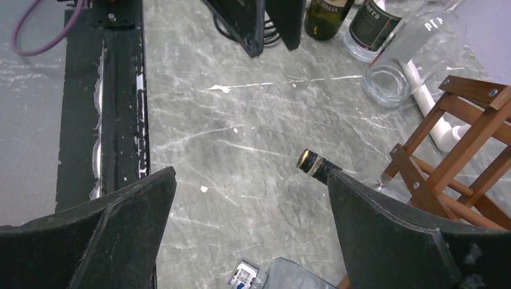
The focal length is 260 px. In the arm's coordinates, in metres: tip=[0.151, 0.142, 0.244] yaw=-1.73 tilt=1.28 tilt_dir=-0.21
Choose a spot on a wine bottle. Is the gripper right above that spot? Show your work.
Wine bottle: pixel (318, 21)
Going straight down, the gripper lands at: (231, 222)
Gap right in the picture: about 0.146 m
Gap up in the picture: about 0.364 m
Picture right, in the arm's axes = (cos(yaw), sin(yaw)) = (cos(-1.73), sin(-1.73)) = (-0.159, -0.987)
Picture up, in the arm's axes = (-sin(yaw), cos(yaw)) = (0.987, -0.159)
Move = gap right * picture right + gap up * picture up = 0.146 * (-0.159, -0.987) + 0.364 * (0.987, -0.159) = (0.336, -0.202) m
Target = tip + move = (0.151, 0.142) + (0.336, -0.202) = (0.487, -0.060) m
Distance to move = sqrt(0.336^2 + (-0.202)^2) = 0.392 m
Lined up (within 0.02 m)? 0.392 >= 0.02, so no
